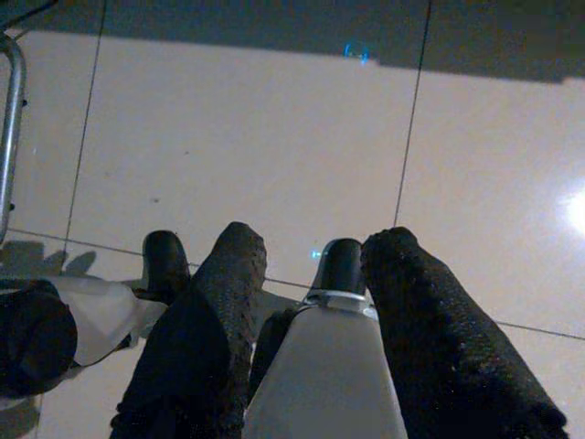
More than 1100 mm between the camera and the surface at (154, 74)? Return a boolean.
False
Tell me the distance between the camera and the surface at (60, 221). Use a full sentence.
The surface at (60, 221) is at a depth of 678 mm.
The surface at (65, 177) or the surface at (487, 91), which one's closer? Use a full sentence.
Of the surface at (487, 91) and the surface at (65, 177), the lower depth value goes to the surface at (487, 91).
